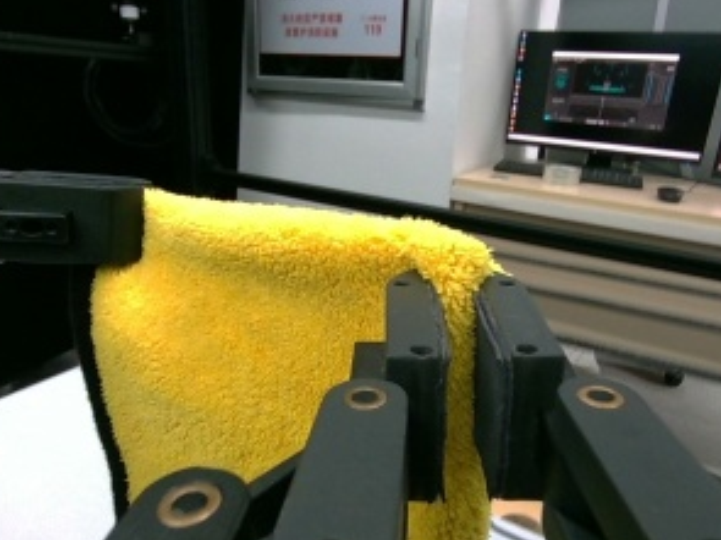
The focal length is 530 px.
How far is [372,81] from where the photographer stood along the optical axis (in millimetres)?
1527

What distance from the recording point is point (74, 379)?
2.155ft

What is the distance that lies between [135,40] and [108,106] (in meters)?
0.19

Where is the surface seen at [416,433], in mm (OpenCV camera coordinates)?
(8, 24, 76)

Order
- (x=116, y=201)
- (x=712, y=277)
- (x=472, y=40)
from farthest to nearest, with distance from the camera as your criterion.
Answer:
(x=472, y=40) → (x=712, y=277) → (x=116, y=201)

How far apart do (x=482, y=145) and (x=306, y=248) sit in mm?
1602

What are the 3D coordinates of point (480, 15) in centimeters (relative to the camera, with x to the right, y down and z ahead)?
(32.7, -69.0, 142.7)

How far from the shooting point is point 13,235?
0.16 meters

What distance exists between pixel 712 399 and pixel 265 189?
5.442ft

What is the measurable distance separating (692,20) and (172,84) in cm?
159.7

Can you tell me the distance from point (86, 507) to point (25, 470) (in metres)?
0.09

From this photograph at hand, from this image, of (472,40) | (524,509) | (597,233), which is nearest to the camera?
(524,509)

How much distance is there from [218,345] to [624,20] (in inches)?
79.43

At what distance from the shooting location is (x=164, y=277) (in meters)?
0.17

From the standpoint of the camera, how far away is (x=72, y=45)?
133.7 cm

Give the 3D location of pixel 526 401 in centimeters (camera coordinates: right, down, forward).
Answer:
(2.5, 2.0, 7.7)

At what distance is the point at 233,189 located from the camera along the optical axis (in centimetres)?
163.0

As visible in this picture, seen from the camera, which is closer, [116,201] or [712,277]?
[116,201]

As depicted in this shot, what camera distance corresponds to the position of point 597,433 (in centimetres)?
6.1

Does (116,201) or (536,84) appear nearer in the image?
(116,201)

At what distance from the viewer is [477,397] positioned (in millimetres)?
91

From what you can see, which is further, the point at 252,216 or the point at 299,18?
the point at 299,18

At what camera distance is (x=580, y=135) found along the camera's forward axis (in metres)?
1.67
